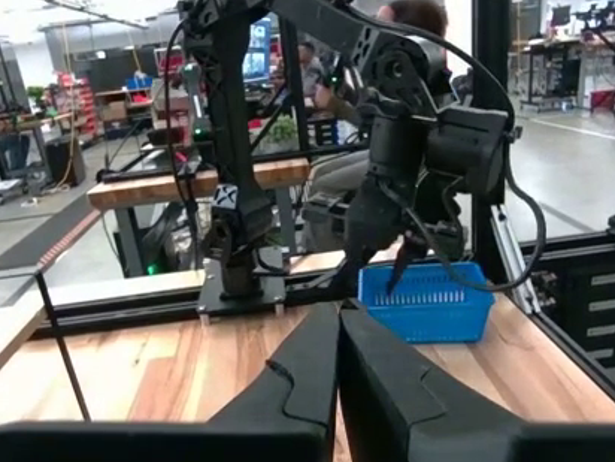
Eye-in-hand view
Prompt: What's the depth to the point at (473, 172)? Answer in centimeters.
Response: 48.7 cm.

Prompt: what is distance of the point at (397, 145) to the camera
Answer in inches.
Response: 20.4 in.

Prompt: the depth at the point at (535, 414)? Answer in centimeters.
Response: 45.1 cm.

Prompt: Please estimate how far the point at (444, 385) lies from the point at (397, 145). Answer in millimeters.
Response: 469 mm.

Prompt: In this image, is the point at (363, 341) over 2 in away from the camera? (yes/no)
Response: Yes.

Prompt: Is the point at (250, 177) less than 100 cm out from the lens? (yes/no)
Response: Yes.

